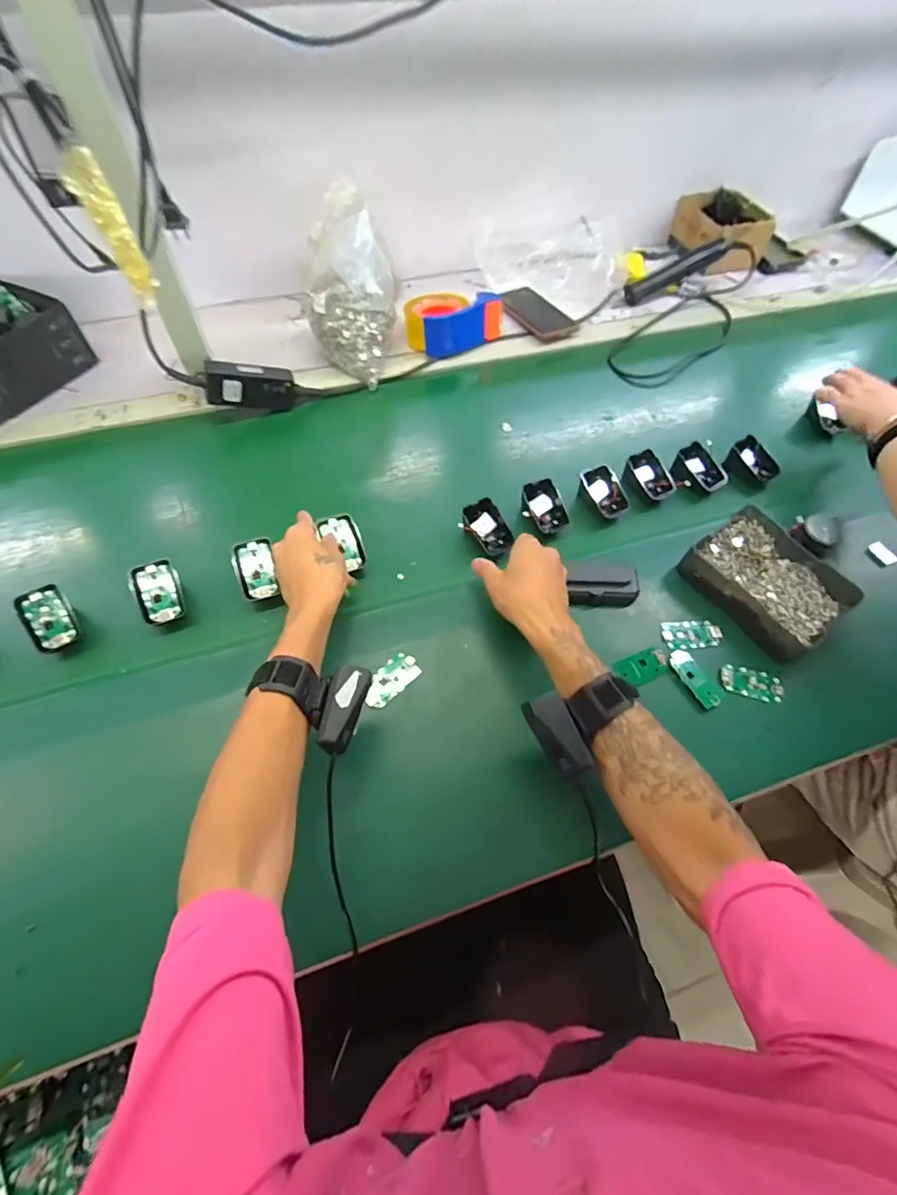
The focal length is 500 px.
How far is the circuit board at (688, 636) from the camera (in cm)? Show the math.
Edge pixels: (661, 636), (723, 633)
Physical span ≈ 6.9 cm
Span in the image = sqrt((723 - 661)^2 + (636 - 633)^2) = 62 px
Depth = focal length * physical span / span in the image = 500 * 6.9 / 62 = 55.6 cm
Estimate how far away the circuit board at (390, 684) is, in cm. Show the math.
Edge pixels: (365, 703), (414, 658)
Physical span ≈ 6.8 cm
Span in the image = sqrt((414 - 365)^2 + (703 - 658)^2) = 67 px
Depth = focal length * physical span / span in the image = 500 * 6.8 / 67 = 50.7 cm
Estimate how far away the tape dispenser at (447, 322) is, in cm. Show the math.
Edge pixels: (404, 321), (502, 321)
Physical span ≈ 15.8 cm
Span in the image = 502 - 404 = 98 px
Depth = focal length * physical span / span in the image = 500 * 15.8 / 98 = 80.6 cm
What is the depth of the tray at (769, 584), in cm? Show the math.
Edge pixels: (708, 533), (824, 638)
Physical span ≈ 18.0 cm
Span in the image = sqrt((824 - 708)^2 + (638 - 533)^2) = 156 px
Depth = focal length * physical span / span in the image = 500 * 18.0 / 156 = 57.7 cm
